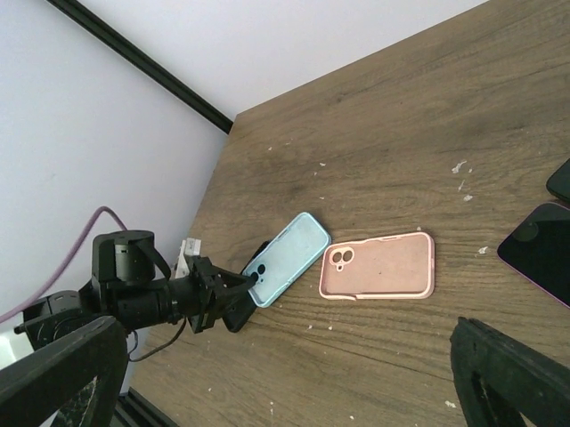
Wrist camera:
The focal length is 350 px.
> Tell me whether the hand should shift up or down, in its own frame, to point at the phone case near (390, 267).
Go down.
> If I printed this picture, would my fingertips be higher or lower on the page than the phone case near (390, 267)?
In the picture, the fingertips appear lower than the phone case near (390, 267).
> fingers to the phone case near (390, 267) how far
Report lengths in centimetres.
Distance is 34.8 cm.
